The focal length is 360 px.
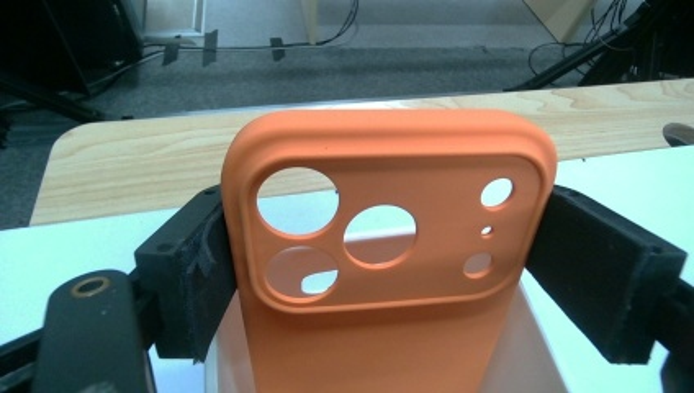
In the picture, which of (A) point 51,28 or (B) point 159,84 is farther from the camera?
(B) point 159,84

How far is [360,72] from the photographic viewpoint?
4.575 feet

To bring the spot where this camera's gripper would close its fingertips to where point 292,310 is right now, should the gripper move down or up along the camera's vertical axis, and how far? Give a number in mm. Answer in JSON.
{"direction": "down", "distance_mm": 24}

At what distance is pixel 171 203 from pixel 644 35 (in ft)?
5.08

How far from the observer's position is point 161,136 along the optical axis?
27.3cm

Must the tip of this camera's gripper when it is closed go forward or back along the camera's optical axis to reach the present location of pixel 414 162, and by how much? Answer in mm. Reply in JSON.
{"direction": "back", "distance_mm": 41}

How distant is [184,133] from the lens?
27.7 centimetres

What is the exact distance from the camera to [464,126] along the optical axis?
70mm

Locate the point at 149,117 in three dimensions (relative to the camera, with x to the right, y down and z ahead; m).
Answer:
(-0.640, -0.259, 1.148)

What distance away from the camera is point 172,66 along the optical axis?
1.30 meters

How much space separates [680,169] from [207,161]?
1.238 feet

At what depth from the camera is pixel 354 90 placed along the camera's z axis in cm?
133.1

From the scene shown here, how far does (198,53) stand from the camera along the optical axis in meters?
1.36

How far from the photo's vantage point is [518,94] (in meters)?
0.35

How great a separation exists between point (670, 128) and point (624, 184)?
0.464 ft

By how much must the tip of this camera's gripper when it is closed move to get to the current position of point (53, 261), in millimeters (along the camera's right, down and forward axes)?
(-179, 35, 92)

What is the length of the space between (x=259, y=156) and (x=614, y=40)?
5.183 feet

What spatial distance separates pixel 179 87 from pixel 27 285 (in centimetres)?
121.0

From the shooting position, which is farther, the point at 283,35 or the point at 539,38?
the point at 539,38

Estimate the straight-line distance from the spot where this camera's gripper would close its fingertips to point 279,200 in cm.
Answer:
14.0

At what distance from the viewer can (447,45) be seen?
5.121 feet

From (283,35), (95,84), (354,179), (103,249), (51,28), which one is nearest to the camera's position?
(354,179)

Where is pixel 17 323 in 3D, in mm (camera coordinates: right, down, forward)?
(-173, 66, 185)

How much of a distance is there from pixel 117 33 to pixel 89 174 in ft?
3.74

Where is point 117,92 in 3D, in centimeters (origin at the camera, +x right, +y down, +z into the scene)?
(-78.1, -35.4, 119.8)

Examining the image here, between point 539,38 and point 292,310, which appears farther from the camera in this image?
point 539,38

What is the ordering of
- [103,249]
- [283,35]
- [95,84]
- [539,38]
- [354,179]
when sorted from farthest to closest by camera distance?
1. [539,38]
2. [283,35]
3. [95,84]
4. [103,249]
5. [354,179]
